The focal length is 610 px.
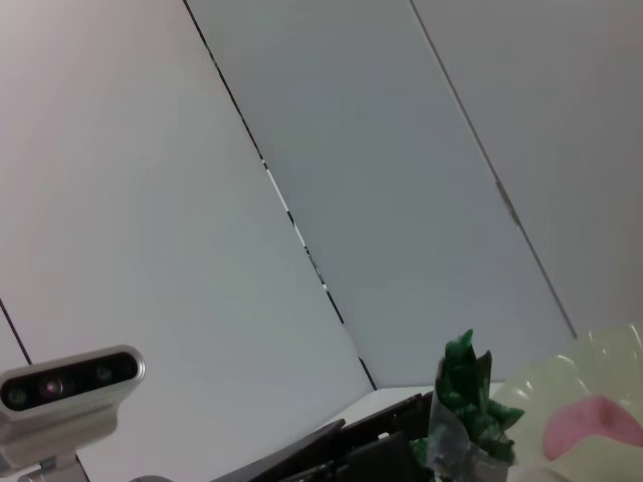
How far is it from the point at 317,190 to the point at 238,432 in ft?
1.158

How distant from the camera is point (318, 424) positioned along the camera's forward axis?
89.6 cm

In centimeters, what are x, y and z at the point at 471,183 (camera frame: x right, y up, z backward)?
(14.7, 6.0, -62.3)

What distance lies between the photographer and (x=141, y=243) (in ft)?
2.732

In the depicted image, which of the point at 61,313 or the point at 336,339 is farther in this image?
the point at 336,339

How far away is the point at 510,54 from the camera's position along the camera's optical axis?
1.743ft

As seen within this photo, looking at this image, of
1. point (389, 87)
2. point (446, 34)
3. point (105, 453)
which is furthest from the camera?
point (105, 453)

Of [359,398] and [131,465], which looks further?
[359,398]

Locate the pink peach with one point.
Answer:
[595,427]

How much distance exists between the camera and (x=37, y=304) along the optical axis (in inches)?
29.90

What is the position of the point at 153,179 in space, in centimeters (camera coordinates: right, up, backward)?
(-24.6, 8.9, -86.0)

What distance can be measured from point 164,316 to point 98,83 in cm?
33.8

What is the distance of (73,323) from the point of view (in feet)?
2.539

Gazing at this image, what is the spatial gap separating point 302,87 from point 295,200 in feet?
0.607

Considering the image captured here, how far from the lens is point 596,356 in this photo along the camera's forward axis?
523 mm

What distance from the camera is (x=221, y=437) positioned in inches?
32.68

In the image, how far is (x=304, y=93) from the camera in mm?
792

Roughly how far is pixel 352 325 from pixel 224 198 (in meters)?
0.273
